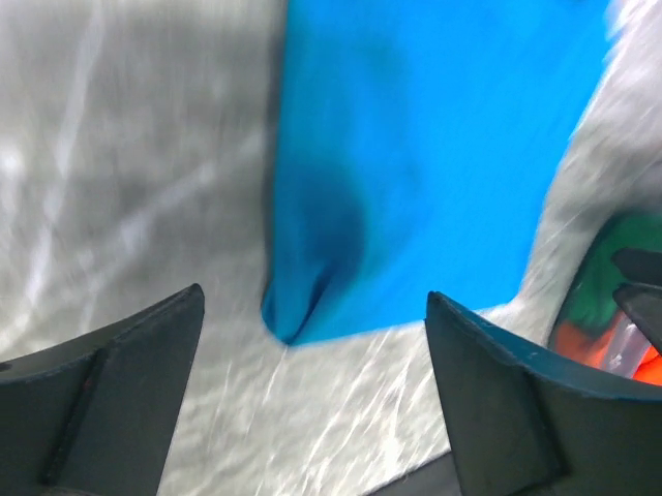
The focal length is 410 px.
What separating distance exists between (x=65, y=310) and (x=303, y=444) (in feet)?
0.61

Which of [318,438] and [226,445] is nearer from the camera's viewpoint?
[226,445]

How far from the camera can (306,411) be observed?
264 millimetres

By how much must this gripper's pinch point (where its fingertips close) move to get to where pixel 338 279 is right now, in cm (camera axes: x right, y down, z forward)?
(1.0, -0.4, 5.0)

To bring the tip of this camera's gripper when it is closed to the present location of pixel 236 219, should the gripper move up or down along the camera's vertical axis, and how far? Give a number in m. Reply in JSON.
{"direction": "up", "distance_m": 0.031}

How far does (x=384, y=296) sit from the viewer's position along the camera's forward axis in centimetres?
22.7

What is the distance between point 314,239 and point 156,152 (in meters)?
0.08

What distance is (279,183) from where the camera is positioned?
0.576ft

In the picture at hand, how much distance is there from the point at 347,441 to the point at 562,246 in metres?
0.26

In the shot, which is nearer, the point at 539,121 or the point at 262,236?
the point at 262,236

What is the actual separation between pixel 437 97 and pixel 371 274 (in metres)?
0.09

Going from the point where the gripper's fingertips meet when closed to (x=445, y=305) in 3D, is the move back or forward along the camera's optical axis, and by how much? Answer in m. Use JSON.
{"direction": "back", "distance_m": 0.023}

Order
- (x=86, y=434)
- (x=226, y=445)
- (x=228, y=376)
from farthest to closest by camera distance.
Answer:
(x=226, y=445), (x=228, y=376), (x=86, y=434)

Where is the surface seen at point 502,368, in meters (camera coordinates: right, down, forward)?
(0.036, 0.024, 0.083)

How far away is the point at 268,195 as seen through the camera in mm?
184

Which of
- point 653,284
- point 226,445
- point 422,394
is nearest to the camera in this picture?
point 226,445

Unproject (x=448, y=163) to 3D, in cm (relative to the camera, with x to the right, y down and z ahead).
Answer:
(6.5, -4.7, 22.1)

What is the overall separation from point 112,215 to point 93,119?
35mm

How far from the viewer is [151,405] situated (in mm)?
107

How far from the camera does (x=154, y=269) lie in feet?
0.55

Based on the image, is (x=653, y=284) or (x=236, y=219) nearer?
(x=236, y=219)

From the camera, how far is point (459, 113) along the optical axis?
211mm

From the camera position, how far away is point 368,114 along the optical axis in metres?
0.18

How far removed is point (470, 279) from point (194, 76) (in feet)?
0.69

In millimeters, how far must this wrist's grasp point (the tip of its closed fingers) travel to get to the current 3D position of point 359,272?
58

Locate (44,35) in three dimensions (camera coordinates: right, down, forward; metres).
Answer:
(-0.085, -0.065, 0.120)

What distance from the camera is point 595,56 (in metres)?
0.26
